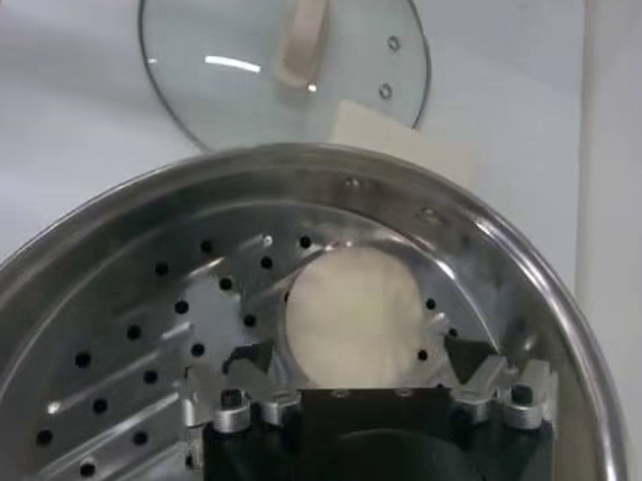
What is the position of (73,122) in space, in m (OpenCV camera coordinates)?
(-0.206, -0.098, 0.378)

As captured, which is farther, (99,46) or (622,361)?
(622,361)

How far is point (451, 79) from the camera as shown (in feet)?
1.537

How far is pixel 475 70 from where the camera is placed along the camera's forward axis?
47.9cm

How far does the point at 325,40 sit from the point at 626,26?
40.5cm

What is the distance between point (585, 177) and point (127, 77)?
0.489 metres

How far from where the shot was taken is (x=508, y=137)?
47.8cm

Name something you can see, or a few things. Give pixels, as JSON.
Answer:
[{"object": "perforated tray", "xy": [152, 355]}, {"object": "baozi", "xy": [351, 316]}]

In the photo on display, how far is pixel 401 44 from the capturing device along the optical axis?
1.517 feet

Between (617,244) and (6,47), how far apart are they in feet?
2.055

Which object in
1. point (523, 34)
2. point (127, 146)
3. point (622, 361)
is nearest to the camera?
point (127, 146)

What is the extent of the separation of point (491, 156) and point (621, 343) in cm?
24.3

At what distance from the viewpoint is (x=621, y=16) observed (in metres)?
0.545

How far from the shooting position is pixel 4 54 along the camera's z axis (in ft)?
1.224

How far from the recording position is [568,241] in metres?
0.480

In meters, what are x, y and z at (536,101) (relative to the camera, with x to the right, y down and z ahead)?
(0.247, -0.159, 0.495)

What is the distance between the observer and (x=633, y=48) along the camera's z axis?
531mm

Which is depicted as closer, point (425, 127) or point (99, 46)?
point (99, 46)
